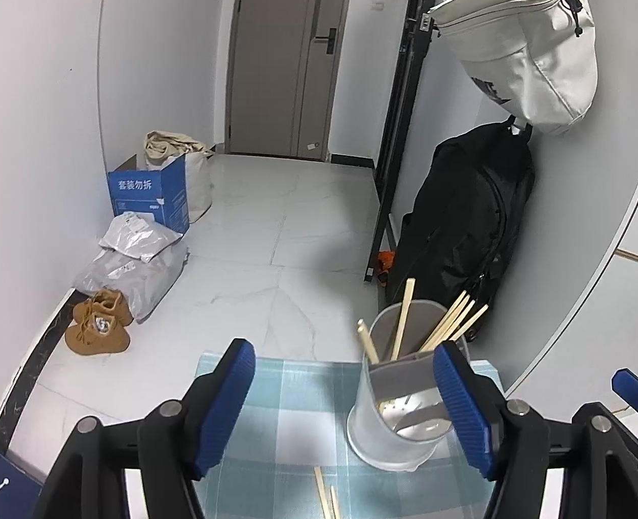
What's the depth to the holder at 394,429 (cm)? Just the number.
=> 24
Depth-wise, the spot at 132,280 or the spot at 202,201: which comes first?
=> spot at 132,280
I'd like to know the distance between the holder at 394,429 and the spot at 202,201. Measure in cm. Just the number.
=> 149
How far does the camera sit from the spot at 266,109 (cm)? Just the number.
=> 224
